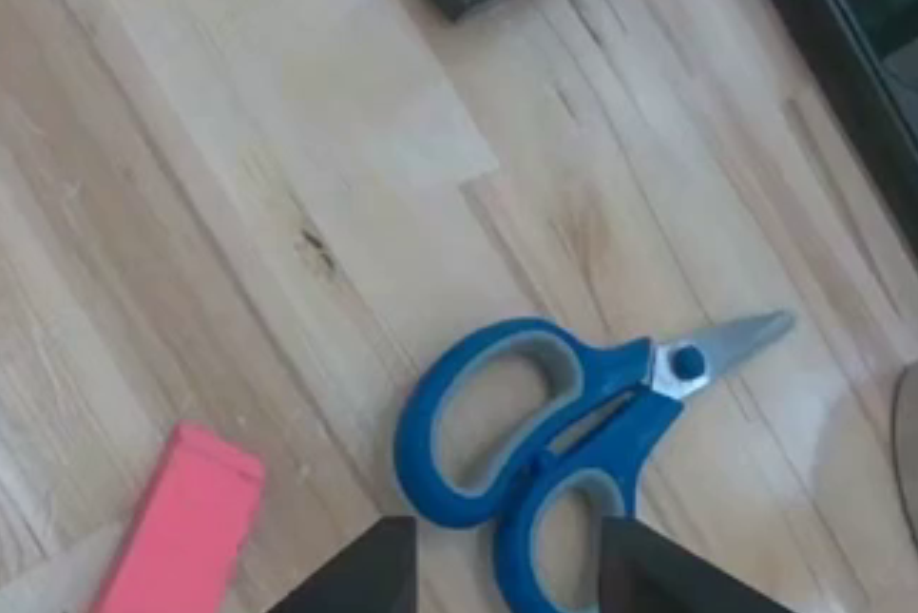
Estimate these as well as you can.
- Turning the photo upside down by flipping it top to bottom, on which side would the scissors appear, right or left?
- Right.
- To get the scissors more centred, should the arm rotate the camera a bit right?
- Yes.
